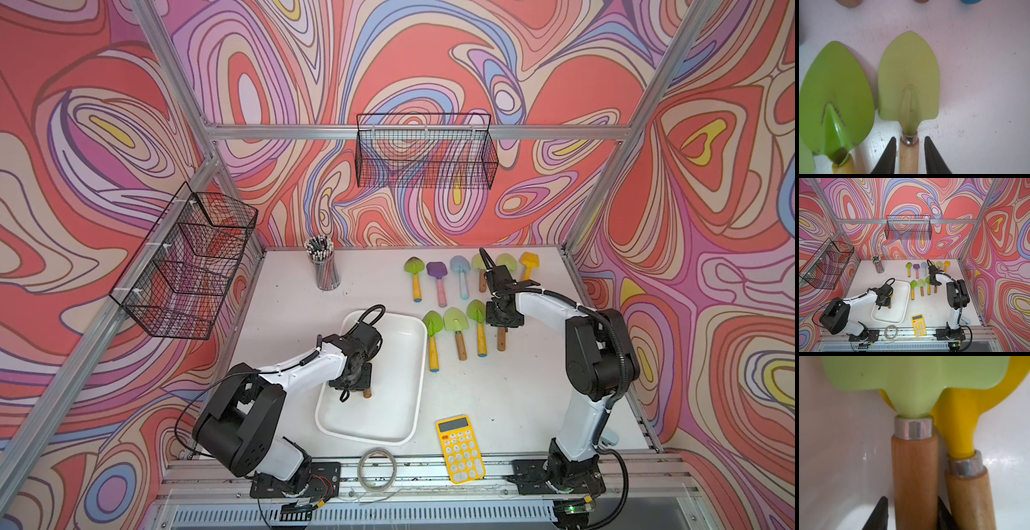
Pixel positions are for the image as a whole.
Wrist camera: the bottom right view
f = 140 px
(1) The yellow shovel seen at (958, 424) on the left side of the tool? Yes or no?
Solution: no
